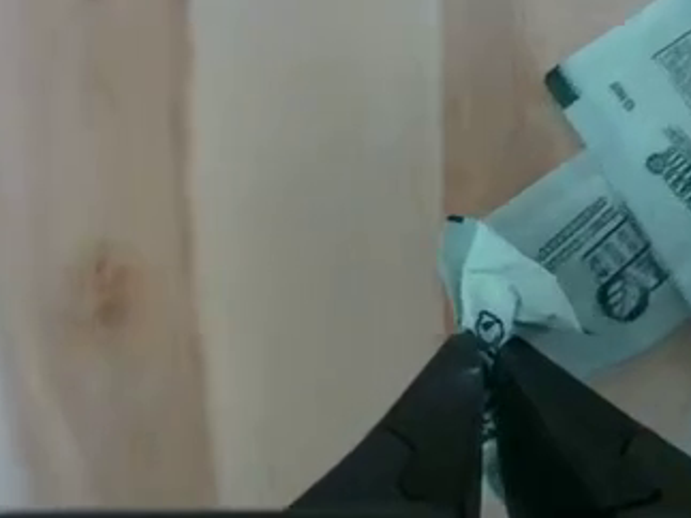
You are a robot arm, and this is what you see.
Prompt: Quick one: the packet located at (604, 262) or pixel (22, 302), which is farther out from the camera?
Response: pixel (22, 302)

Prompt: Quick one: pixel (585, 69) or pixel (259, 427), which is farther out from the camera?
Response: pixel (259, 427)

Prompt: Quick one: pixel (484, 371) or pixel (268, 454), which is farther out from the camera?
Response: pixel (268, 454)

Prompt: What's the distance to pixel (328, 71) from the camera position in centimetres?
Response: 11.9

